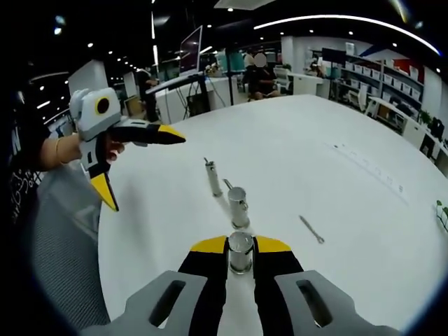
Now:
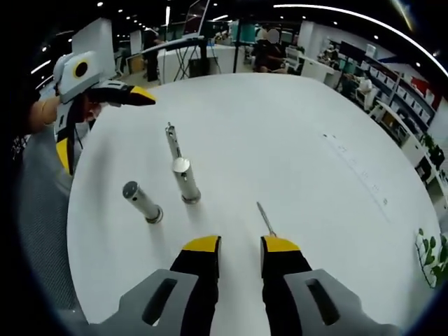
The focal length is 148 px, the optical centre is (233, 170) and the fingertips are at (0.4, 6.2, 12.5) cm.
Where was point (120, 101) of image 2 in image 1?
[146, 141]
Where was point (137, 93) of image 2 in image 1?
[165, 131]
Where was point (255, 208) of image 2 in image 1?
[299, 221]
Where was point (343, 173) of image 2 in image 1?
[358, 174]
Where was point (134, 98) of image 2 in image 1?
[161, 136]
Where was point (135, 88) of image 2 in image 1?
[161, 127]
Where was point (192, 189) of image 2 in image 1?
[242, 216]
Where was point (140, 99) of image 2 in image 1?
[168, 137]
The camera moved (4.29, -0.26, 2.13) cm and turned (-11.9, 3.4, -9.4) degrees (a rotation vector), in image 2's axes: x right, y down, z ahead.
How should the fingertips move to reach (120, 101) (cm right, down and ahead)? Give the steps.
In image 1: (146, 141)
Lens distortion: too large to triangulate
Depth by eye ≈ 16.4 cm
Right of the camera ≈ -18.1 cm
Down from the camera ≈ -10.9 cm
Offset = (right, down, depth) − fingertips = (-18.1, -10.9, 16.4) − (0.4, 6.2, 12.5) = (-18.5, -17.1, 3.9) cm
If I closed now, would that point be between the fingertips? no
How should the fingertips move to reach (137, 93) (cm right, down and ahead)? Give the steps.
In image 1: (165, 131)
Lens distortion: too large to triangulate
Depth by eye ≈ 16.7 cm
Right of the camera ≈ -14.6 cm
Down from the camera ≈ -11.7 cm
Offset = (right, down, depth) − fingertips = (-14.6, -11.7, 16.7) − (0.4, 6.2, 12.5) = (-15.0, -17.9, 4.2) cm
If I closed now, would that point be between the fingertips? no
